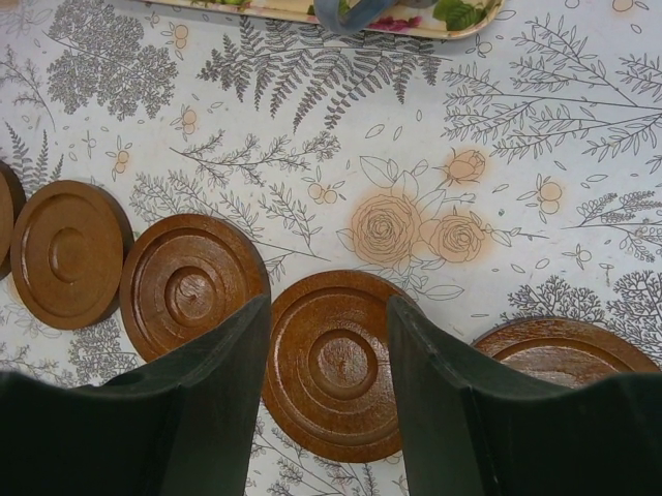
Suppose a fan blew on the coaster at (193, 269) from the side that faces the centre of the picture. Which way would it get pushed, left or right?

left

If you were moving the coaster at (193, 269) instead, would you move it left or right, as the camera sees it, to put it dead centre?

right

